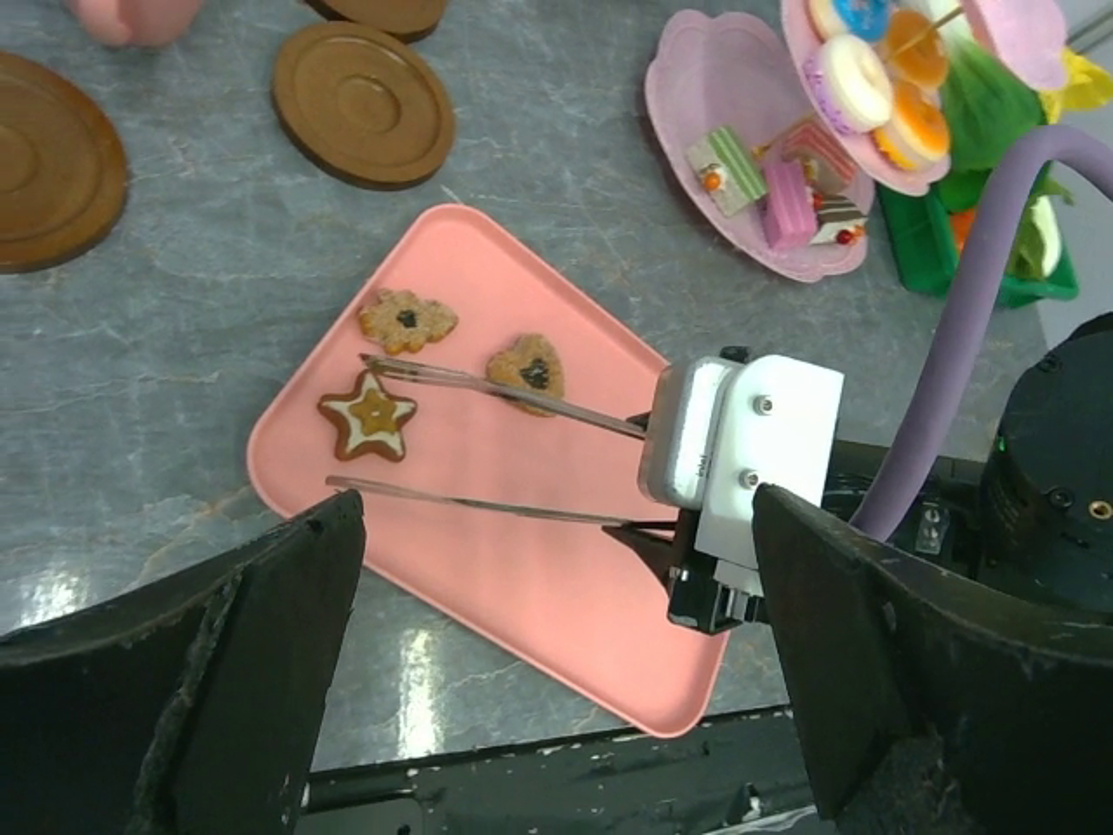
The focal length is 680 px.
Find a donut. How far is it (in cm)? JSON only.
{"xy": [844, 73], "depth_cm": 45.4}
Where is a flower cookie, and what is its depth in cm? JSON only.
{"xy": [400, 320], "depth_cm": 38.5}
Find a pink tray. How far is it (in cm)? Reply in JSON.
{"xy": [550, 590], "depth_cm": 39.7}
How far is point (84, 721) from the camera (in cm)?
6.5
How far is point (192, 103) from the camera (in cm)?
36.7
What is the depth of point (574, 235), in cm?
47.8
